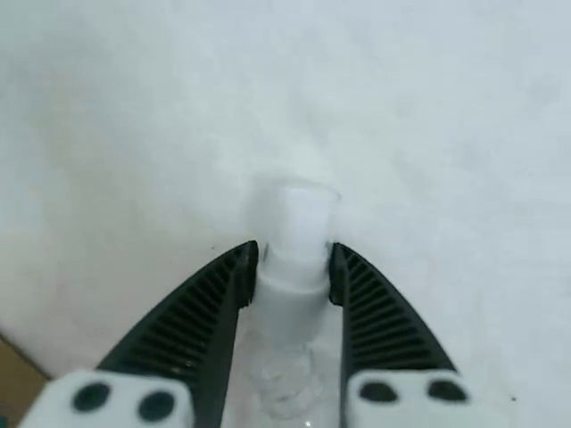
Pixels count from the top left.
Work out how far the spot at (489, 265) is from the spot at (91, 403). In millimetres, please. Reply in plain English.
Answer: The estimated distance from the spot at (91, 403) to the spot at (489, 265) is 108 mm.
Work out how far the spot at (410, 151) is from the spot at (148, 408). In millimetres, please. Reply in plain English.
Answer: The estimated distance from the spot at (148, 408) to the spot at (410, 151) is 90 mm.
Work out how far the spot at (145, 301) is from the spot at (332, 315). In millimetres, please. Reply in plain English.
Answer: The estimated distance from the spot at (332, 315) to the spot at (145, 301) is 64 mm.
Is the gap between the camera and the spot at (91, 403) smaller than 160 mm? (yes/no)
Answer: yes
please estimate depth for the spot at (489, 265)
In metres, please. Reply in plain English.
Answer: From the lens, the spot at (489, 265) is about 0.121 m away.
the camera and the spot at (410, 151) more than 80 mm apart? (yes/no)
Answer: yes
